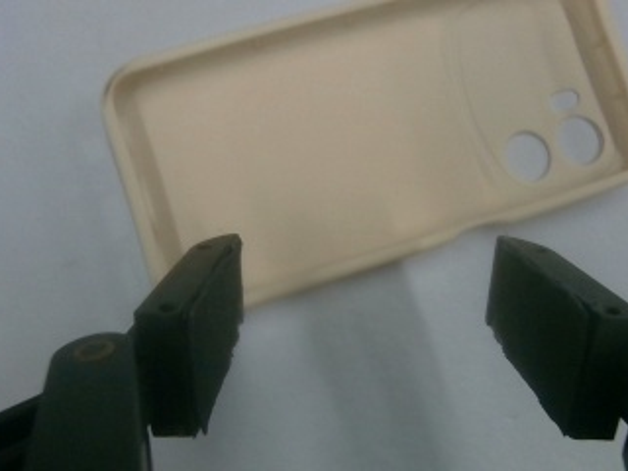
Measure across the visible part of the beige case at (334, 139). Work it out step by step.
Real span ≈ 18.0 cm
Edge pixels: (131, 201), (621, 53)
Span in pixels = √((621 - 131)² + (201 - 53)²) = 512 px
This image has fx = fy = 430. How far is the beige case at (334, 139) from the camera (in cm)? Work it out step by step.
Depth = focal length · real span / span in pixels = 430 · 18.0 / 512 = 15.1 cm
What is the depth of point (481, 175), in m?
0.147
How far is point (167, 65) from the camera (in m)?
0.138
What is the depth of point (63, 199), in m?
0.134
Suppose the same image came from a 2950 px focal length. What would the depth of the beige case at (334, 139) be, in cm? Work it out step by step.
Depth = focal length · real span / span in pixels = 2950 · 18.0 / 512 = 103.7 cm
